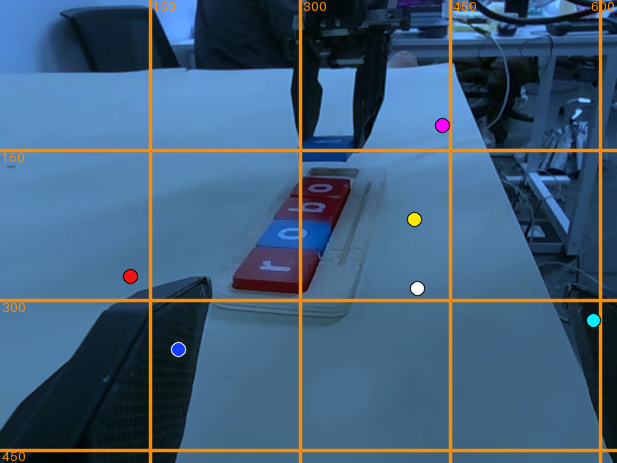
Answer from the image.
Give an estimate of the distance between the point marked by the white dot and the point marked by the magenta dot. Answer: 267 millimetres
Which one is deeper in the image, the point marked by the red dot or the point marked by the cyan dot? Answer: The point marked by the red dot
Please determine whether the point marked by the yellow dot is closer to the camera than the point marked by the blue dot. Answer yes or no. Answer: No
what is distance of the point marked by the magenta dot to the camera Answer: 450 millimetres
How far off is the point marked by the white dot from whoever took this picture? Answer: 220 millimetres
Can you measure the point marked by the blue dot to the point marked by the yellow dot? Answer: 217 millimetres
